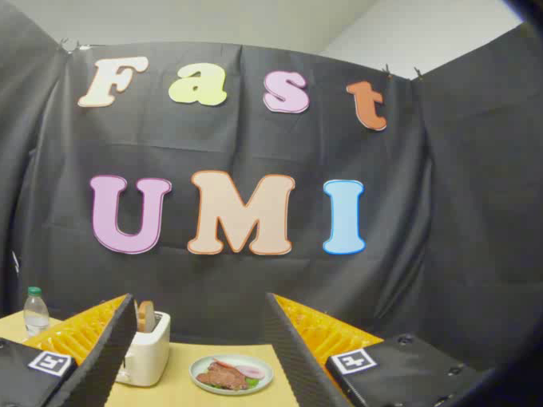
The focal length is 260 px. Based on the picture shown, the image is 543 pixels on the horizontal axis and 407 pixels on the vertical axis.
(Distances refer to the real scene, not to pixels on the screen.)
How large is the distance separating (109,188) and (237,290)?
59.7 cm

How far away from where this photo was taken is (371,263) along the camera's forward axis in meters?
0.903

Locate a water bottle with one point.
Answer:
[35,312]

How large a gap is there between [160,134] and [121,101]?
25.8 cm

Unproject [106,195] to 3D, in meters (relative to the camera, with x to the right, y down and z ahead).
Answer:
(-0.561, -0.030, 0.771)

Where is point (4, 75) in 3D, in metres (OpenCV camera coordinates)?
(-1.072, -0.642, 0.514)

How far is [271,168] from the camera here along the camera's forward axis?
90.2cm

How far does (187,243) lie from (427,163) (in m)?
1.061

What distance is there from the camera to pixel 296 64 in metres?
1.005

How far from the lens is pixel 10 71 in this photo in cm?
54.1

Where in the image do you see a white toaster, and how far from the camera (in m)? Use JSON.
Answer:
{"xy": [147, 352], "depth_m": 0.388}

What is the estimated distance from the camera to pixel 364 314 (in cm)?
87.7

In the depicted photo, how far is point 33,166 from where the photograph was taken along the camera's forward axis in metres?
0.700

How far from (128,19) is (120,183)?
174.1cm

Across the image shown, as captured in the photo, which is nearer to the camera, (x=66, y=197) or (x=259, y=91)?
(x=66, y=197)

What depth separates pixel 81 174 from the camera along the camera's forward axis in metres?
0.761

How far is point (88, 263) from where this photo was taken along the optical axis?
0.719 m

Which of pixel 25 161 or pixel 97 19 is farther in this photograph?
pixel 97 19

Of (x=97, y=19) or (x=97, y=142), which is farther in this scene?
(x=97, y=19)
